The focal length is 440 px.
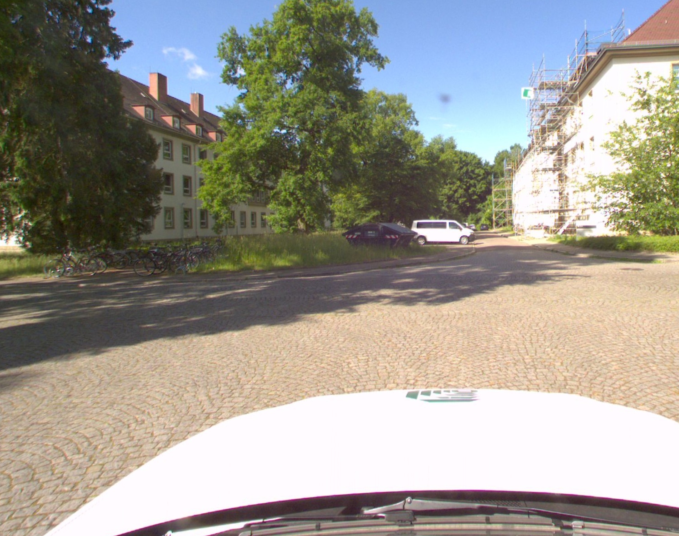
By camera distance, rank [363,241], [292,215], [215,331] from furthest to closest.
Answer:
[292,215] > [363,241] > [215,331]

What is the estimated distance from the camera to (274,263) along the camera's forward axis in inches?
740

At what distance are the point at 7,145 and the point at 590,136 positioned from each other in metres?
34.3

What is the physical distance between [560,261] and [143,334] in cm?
1364

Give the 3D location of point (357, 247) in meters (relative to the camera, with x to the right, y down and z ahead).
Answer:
(1.08, -1.02, 22.04)

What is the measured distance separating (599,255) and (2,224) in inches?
1071

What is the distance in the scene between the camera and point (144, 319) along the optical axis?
8934mm

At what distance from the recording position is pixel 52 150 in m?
28.6

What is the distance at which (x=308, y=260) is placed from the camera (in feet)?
62.1

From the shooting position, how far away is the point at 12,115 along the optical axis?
2341 centimetres

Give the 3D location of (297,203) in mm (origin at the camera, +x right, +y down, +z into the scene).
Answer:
(-3497, -6100, 43034)

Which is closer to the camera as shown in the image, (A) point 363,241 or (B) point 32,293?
(B) point 32,293

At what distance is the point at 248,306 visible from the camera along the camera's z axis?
31.1ft

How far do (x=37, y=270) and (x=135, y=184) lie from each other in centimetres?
962

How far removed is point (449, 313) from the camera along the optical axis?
7.20 m

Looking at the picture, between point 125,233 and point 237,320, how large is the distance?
27116 millimetres

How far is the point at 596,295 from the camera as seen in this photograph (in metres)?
8.10

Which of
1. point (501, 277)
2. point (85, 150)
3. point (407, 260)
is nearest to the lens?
point (501, 277)

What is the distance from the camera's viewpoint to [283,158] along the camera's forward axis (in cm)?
3818

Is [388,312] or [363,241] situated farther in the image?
[363,241]

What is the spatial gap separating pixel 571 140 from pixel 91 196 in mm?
34714

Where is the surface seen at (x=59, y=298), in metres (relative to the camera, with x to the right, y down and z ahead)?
(-6.61, 0.65, 12.81)

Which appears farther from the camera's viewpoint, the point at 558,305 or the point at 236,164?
the point at 236,164
